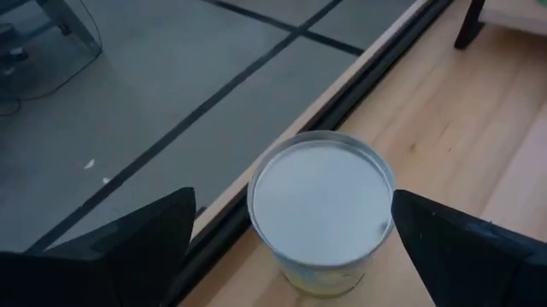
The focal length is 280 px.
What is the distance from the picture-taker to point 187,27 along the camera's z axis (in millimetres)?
2118

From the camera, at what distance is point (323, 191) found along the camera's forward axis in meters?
0.12

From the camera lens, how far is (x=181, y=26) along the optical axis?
2141mm

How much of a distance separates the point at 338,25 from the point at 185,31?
1137mm

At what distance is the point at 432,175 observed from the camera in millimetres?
219

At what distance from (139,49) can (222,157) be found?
1285 millimetres

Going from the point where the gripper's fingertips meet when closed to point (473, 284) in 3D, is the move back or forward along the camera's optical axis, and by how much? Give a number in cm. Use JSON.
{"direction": "back", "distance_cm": 3.9}

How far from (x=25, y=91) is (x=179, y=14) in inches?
49.00

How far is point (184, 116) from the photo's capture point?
1555 mm

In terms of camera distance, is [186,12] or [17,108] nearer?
[17,108]

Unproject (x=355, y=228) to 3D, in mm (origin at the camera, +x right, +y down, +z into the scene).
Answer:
(32, 29, 110)

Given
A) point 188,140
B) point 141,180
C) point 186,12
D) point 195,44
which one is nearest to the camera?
point 141,180

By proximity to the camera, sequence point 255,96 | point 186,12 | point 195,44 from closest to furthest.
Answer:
1. point 255,96
2. point 195,44
3. point 186,12

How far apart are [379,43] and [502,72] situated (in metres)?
0.12

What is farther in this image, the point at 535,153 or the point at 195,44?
the point at 195,44

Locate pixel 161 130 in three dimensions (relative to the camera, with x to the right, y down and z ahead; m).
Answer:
(-0.624, -0.143, 1.519)

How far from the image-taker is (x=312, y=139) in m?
0.14

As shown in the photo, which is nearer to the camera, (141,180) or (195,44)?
(141,180)

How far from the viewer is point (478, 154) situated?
22.3 centimetres

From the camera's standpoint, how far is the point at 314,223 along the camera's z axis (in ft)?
0.38

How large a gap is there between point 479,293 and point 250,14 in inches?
90.76

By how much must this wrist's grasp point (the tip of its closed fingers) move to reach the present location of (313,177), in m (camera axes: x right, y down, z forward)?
(0.007, -0.009, 0.017)

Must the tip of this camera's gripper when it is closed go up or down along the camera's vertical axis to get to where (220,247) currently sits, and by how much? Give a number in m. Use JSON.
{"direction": "down", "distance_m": 0.049}

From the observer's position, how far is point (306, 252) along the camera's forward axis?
108 mm

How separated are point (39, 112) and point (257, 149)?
4.981ft

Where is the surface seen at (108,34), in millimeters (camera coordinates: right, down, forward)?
(-1361, -997, 2229)

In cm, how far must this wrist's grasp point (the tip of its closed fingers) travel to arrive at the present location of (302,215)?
0.9
